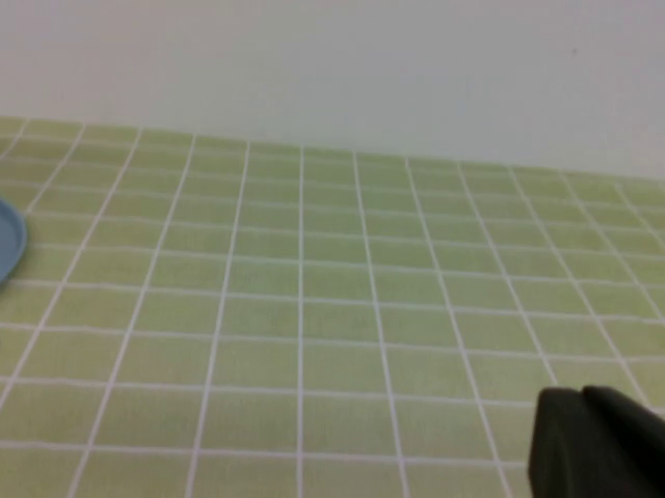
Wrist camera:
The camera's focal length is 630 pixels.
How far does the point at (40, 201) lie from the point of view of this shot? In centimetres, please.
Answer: 47.7 cm.
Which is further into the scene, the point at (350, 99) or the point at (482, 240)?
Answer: The point at (350, 99).
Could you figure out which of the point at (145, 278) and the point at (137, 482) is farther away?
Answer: The point at (145, 278).
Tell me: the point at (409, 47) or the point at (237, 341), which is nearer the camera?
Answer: The point at (237, 341).
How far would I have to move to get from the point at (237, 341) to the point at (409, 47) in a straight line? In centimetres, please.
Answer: 32.4 cm.
